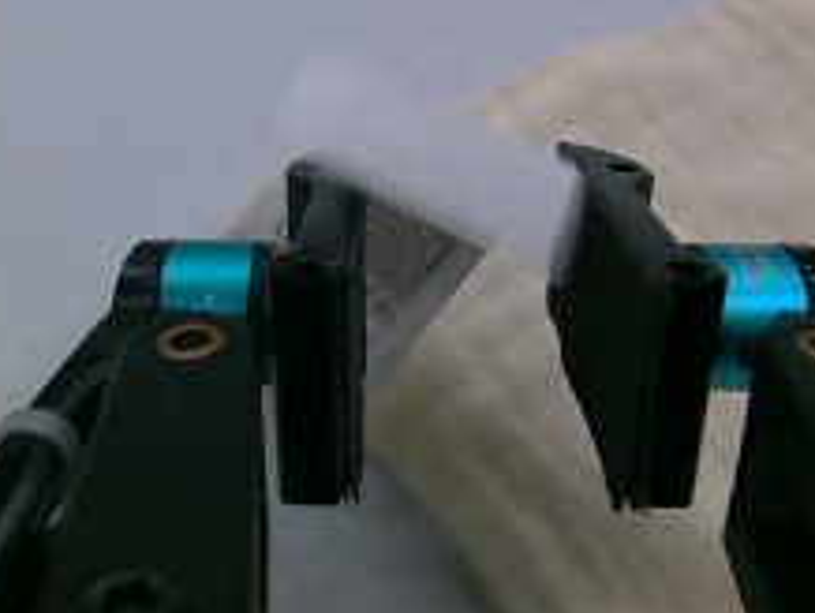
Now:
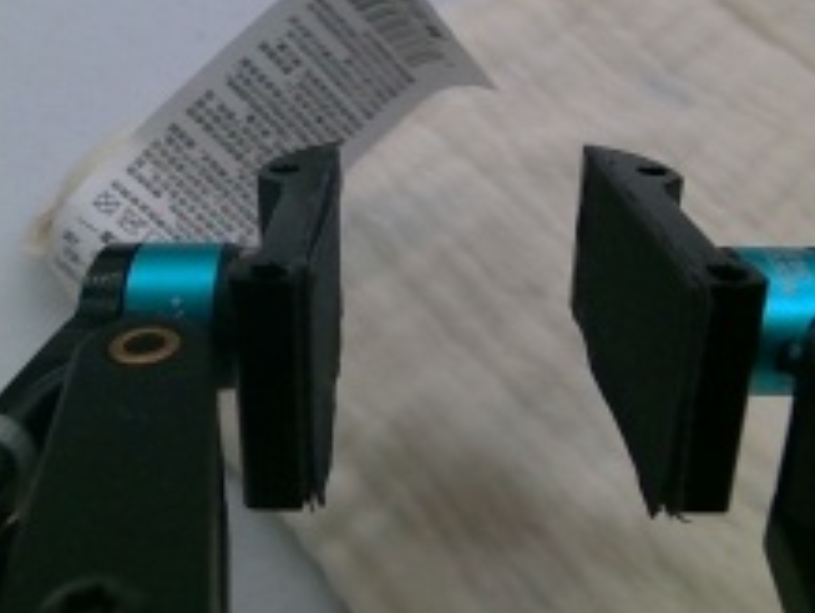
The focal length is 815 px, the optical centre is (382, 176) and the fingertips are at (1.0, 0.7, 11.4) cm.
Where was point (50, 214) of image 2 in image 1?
[236, 233]
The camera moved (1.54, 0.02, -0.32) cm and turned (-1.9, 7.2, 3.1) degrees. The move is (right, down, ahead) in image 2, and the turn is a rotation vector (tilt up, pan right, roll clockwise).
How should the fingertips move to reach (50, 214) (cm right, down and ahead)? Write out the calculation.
Match in image 1: (236, 233)
Lens distortion: small
Without the rotation = (236, 233) rotated by (1.9, -7.2, -3.1) degrees = (130, 218)
Shift in x = 130 - 50 = 80 px
Pixels from centre = 130 - 382 = -252 px
Depth = (focal length * move right - pixels from centre * move ahead) / shift = (815 * 1.54 - (-252) * (-0.32)) / 80 = (1255.1 - 80.64) / 80 = 1174.46 / 80 = 14.7 cm
Right of the camera = (x - centre x) * depth / focal length = (50 - 382) * 14.7 / 815 = -6.0 cm
Down from the camera = (y - centre y) * depth / focal length = (214 - 176) * 14.7 / 815 = 0.7 cm
Offset = (right, down, depth) - fingertips = (-6.0, 0.7, 14.7) - (1.0, 0.7, 11.4) = (-7.0, 0.0, 3.3) cm
Would closing now pinch that exact spot? no
